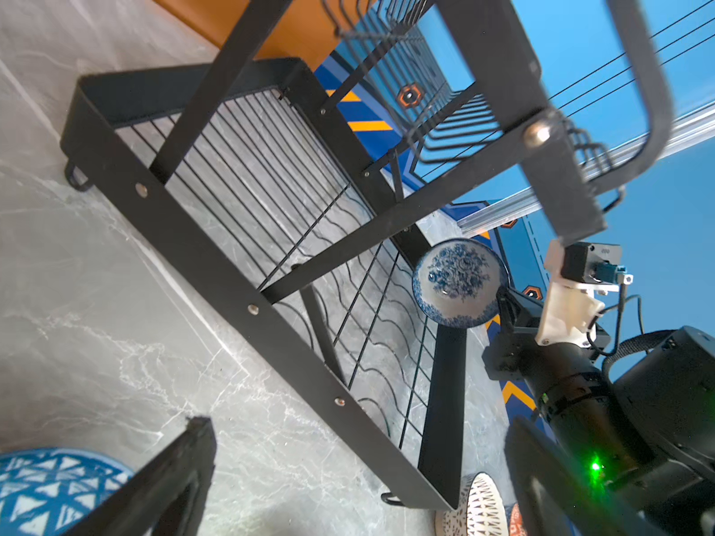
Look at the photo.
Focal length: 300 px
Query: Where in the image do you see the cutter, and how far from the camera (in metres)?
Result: I can't spot any cutter.
Query: Find the dish rack and give the pixel.
Result: (204,257)
Query: How much farther off is the point at (382,474) than the point at (646,78)?
Result: 0.180 m
